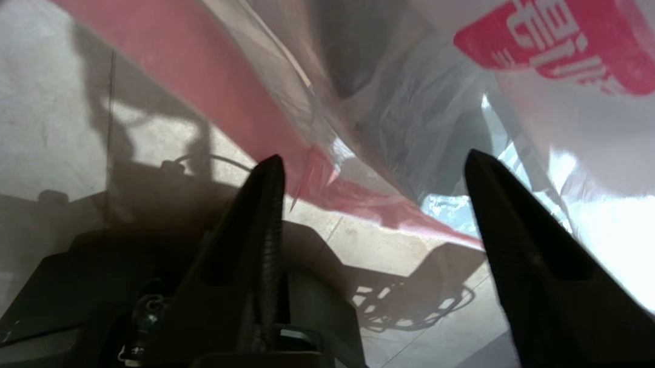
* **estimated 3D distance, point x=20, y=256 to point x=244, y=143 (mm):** 393
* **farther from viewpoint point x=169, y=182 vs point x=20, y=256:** point x=20, y=256
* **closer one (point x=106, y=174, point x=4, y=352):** point x=4, y=352
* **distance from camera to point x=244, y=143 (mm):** 452
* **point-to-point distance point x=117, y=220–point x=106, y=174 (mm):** 79
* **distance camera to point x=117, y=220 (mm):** 533
